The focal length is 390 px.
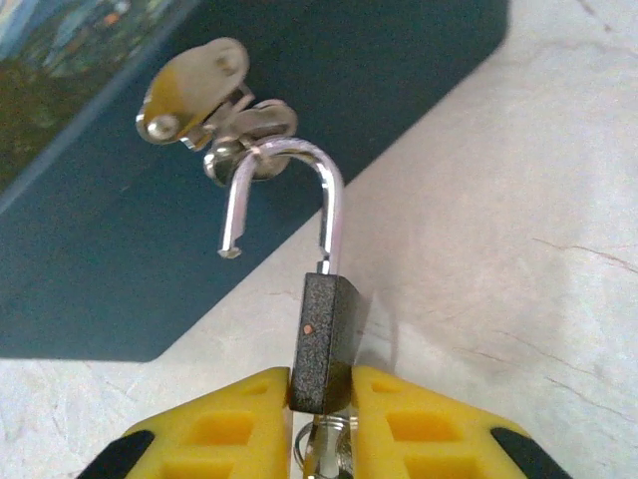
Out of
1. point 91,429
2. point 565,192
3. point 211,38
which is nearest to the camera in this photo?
point 211,38

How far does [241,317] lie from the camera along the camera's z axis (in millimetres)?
126

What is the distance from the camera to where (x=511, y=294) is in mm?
98

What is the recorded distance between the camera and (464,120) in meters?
0.12

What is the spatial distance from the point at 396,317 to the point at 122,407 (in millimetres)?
99

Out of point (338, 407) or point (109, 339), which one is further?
point (109, 339)

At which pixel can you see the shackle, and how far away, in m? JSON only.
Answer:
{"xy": [285, 150], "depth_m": 0.083}

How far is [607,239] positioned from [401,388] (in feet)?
0.21

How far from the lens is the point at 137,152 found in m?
0.07

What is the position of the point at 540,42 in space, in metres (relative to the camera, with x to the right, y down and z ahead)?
(0.066, -0.058, 0.114)

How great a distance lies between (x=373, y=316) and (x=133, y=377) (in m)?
0.09

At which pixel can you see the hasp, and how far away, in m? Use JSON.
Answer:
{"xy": [194, 85], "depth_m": 0.068}

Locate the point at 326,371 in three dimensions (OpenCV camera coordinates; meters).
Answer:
(0.003, 0.027, 0.081)

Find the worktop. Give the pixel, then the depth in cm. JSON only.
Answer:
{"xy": [528, 220], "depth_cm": 10.1}

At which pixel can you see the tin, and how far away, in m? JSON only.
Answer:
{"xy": [110, 259], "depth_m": 0.088}

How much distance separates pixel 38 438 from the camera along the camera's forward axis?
144 mm

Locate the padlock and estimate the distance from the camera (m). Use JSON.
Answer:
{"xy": [324, 344], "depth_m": 0.082}

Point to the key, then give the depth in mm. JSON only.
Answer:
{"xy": [321, 454], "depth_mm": 87}

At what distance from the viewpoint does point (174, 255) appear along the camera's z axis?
3.94 inches

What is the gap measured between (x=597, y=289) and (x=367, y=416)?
0.212ft

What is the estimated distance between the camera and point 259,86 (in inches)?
3.18

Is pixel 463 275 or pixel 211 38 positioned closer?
pixel 211 38

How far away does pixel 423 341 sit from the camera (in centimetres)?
10.2
